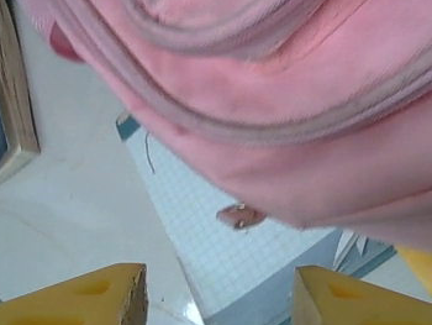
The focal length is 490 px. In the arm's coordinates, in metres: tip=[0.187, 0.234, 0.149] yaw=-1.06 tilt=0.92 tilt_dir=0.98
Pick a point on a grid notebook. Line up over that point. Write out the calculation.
Grid notebook: pixel (240, 262)
Spot straight below the gripper: (378, 282)
Error right in the picture ≈ -0.063 m
Error up in the picture ≈ 0.008 m
Picture right, in the arm's axes = (cos(yaw), sin(yaw)) = (cos(-1.06), sin(-1.06)) = (0.489, -0.872)
Picture up, in the arm's axes = (-sin(yaw), cos(yaw)) = (0.872, 0.489)
Move = error right × picture right + error up × picture up = -0.063 × (0.489, -0.872) + 0.008 × (0.872, 0.489) = (-0.024, 0.059) m
Target = tip + move = (0.187, 0.234) + (-0.024, 0.059) = (0.163, 0.293) m
Length of the move = √((-0.024)² + 0.059²) = 0.064 m
Lined up to begin with (within 0.02 m)? 0.064 ≥ 0.02, so no
